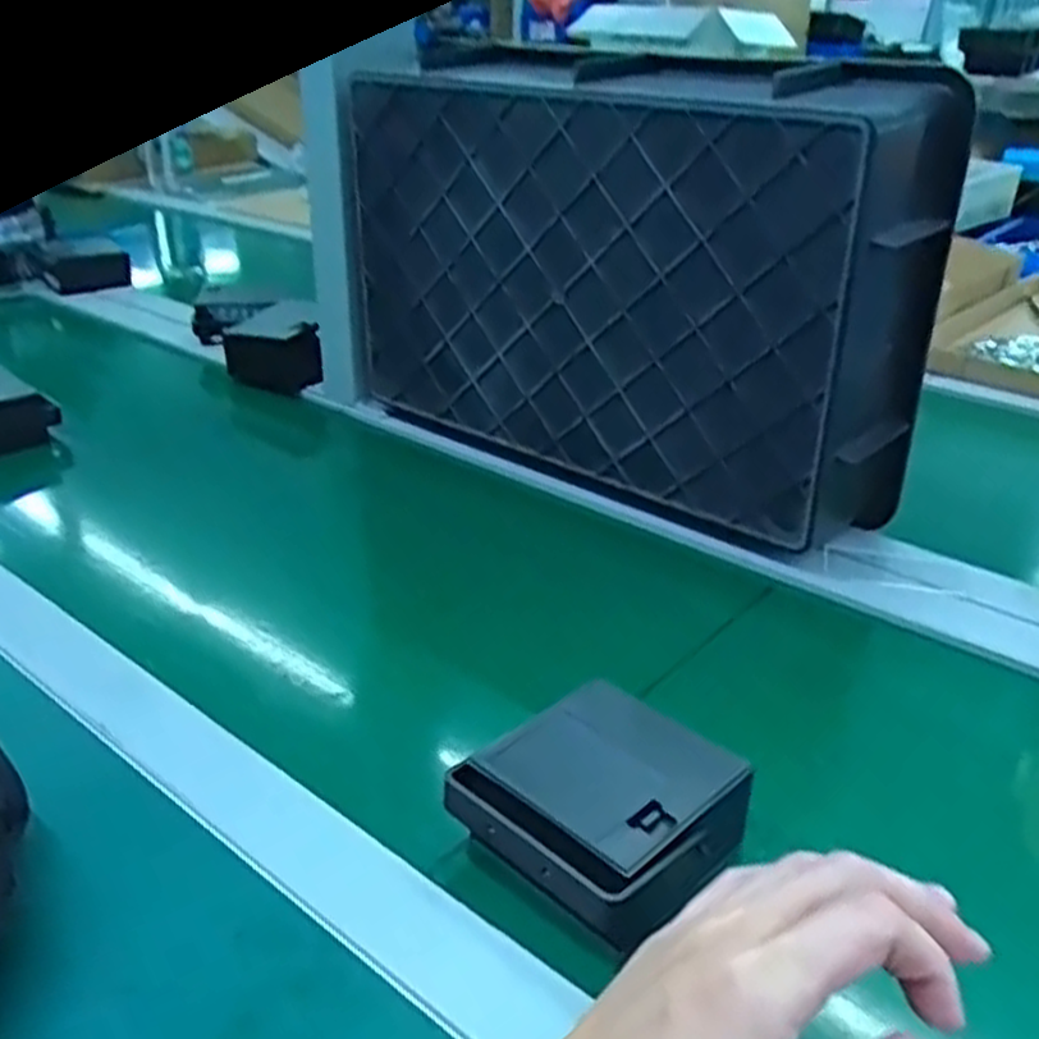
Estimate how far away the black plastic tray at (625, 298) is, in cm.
63.9
